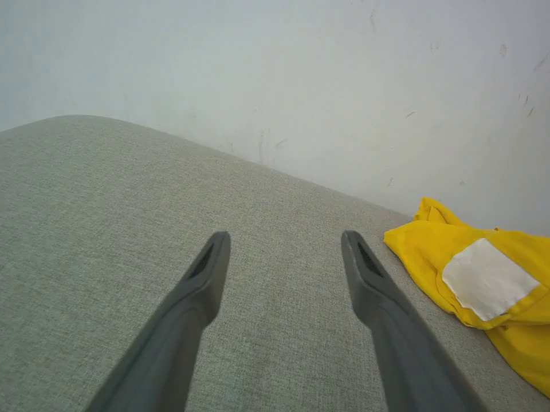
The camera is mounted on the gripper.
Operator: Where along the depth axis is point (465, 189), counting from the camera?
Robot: 518 mm.
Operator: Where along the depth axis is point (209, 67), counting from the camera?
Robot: 505 mm.
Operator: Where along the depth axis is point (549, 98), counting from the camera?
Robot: 410 mm.
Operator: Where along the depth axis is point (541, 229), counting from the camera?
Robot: 526 mm.
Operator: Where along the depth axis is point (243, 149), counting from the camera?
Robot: 576 mm.
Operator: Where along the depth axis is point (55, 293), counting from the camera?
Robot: 188 mm.
